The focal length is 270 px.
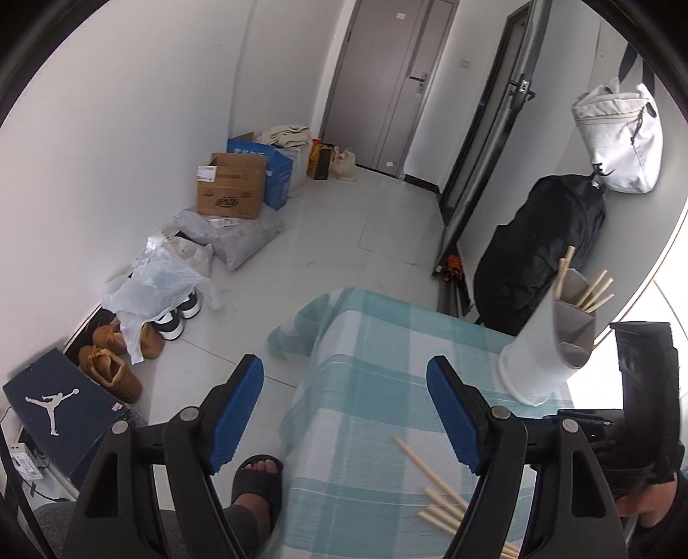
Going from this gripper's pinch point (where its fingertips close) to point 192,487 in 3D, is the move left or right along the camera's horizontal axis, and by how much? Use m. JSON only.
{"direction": "left", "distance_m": 0.037}

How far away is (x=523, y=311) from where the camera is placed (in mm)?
528

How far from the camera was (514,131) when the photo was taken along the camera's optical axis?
0.899 m

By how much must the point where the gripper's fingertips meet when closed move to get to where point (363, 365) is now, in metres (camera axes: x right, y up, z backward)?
(0.024, -0.048, -0.166)

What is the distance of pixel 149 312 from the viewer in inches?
22.33

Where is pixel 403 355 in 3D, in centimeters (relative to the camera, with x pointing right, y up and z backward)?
(7.6, -7.8, -32.2)

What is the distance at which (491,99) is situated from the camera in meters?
1.361

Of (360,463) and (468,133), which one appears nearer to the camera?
(360,463)

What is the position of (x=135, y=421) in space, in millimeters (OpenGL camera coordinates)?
(-479, -295, -416)

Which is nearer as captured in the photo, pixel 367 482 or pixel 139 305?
pixel 367 482

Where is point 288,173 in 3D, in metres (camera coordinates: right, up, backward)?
(-0.280, 0.618, -1.240)

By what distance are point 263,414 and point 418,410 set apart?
482 millimetres

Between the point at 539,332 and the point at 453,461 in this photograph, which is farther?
the point at 539,332

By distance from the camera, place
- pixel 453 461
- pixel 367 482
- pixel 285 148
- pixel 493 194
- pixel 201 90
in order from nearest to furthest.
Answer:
1. pixel 367 482
2. pixel 453 461
3. pixel 201 90
4. pixel 493 194
5. pixel 285 148

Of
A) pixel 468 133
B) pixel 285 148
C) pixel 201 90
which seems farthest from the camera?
pixel 468 133

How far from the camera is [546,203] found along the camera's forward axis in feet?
1.525

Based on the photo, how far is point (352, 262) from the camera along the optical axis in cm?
116.1

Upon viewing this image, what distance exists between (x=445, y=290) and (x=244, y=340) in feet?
2.844

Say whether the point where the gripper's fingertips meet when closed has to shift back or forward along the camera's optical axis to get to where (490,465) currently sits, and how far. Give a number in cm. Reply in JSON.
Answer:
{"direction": "back", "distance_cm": 7.9}

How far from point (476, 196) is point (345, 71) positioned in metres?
1.873

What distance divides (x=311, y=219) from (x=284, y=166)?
1.045ft

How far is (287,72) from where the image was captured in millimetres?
1206

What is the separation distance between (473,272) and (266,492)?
114.9 cm

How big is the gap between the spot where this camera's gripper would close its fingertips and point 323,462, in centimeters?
14.0

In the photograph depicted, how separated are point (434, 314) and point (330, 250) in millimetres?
845

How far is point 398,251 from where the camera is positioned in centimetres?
131.8

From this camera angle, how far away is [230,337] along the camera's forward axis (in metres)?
0.745
